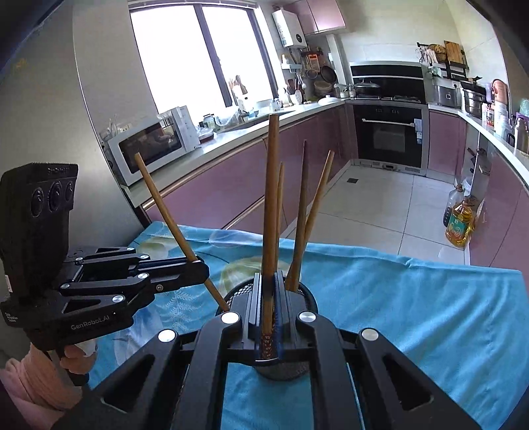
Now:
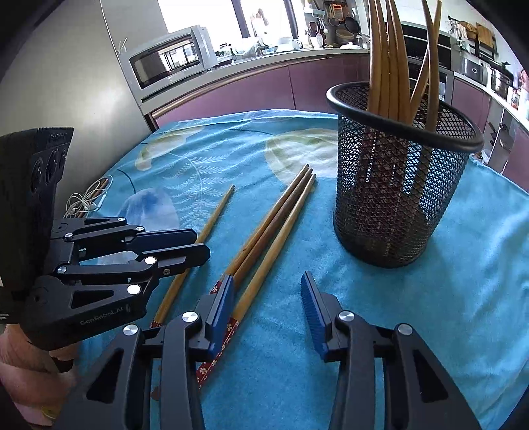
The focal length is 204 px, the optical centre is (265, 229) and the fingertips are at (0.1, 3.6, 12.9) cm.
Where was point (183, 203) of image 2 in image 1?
[167, 322]
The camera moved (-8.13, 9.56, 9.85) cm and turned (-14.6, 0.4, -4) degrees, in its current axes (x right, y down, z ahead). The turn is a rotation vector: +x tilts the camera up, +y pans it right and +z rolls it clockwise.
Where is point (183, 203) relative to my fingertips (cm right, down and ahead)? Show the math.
In image 1: (167, 322)
Lens distortion: too large to triangulate
Depth ≈ 20.9 cm
Right of the camera ≈ -9.1 cm
Down from the camera ≈ -2.8 cm
From the fingertips = (right, down, depth) - fingertips = (-9.1, -2.8, 20.9) - (0.1, 3.6, 12.9) = (-9.2, -6.4, 8.0) cm
If I closed now, would that point be between the fingertips? no
